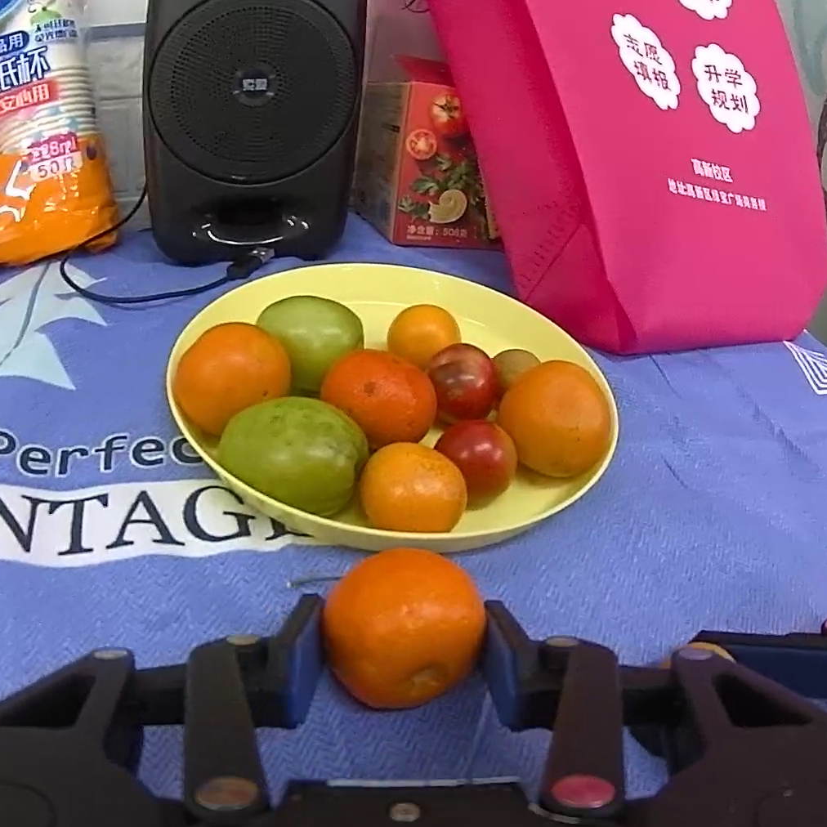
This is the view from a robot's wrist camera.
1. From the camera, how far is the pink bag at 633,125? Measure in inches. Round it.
11 in
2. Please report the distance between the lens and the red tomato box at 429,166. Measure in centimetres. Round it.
35 cm
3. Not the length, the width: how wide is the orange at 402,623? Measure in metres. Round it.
0.04 m
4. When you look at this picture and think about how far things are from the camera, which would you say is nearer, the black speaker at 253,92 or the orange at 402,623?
the orange
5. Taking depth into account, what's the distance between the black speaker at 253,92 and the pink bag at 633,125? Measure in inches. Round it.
8 in
